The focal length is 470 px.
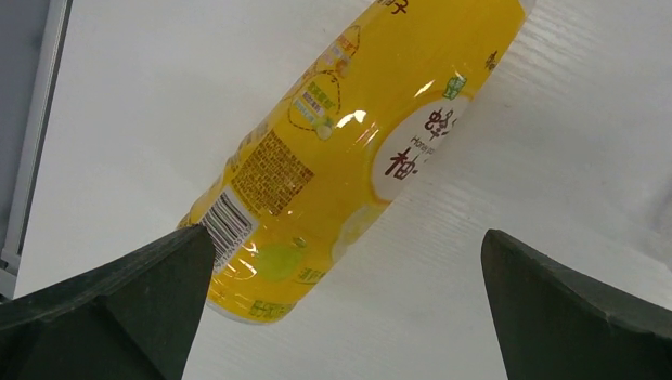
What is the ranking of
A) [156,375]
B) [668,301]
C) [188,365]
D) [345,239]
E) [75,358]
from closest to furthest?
[75,358]
[156,375]
[345,239]
[668,301]
[188,365]

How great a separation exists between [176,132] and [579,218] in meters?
0.216

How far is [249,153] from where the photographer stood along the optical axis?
0.191m

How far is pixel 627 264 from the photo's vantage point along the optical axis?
0.744 ft

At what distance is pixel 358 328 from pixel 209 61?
0.170 meters

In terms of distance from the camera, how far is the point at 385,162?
18.0cm

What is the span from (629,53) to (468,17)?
8.7 centimetres

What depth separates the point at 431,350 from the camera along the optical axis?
268mm

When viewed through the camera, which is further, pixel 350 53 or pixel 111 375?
pixel 350 53

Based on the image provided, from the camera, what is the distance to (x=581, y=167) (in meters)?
0.218

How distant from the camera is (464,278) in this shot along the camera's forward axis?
250 mm

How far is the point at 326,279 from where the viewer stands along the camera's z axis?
27.0cm

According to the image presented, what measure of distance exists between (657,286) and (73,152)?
328 millimetres

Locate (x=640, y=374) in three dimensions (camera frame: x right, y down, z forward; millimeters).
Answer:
(42, 25, 62)

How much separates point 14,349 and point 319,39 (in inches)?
7.47

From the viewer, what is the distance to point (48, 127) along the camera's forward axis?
28.1 cm

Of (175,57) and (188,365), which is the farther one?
(188,365)

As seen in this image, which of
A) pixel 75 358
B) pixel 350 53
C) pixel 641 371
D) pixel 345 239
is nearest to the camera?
pixel 641 371

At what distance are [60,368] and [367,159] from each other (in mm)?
121

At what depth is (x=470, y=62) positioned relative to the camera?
0.172m

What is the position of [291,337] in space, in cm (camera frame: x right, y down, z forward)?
(-2.7, 9.0, 28.8)

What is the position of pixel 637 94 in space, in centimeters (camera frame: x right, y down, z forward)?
(13.5, -4.3, 20.2)

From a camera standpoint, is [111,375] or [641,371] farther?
[111,375]
